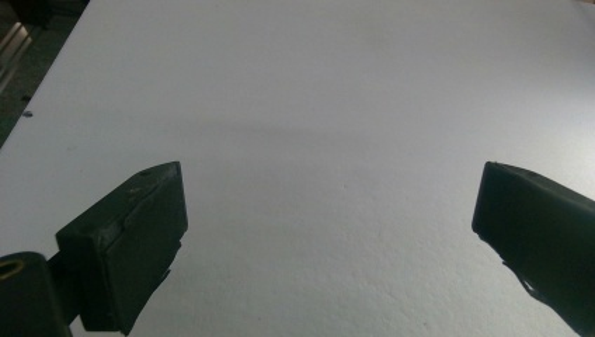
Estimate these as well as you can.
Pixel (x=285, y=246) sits 138 millimetres from the camera.
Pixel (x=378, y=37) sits 252 millimetres from the camera.
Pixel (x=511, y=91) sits 245 millimetres from the camera.
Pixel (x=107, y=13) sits 206 millimetres from the camera.
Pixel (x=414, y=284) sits 138 millimetres from the camera.
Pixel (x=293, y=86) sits 196 millimetres from the camera.
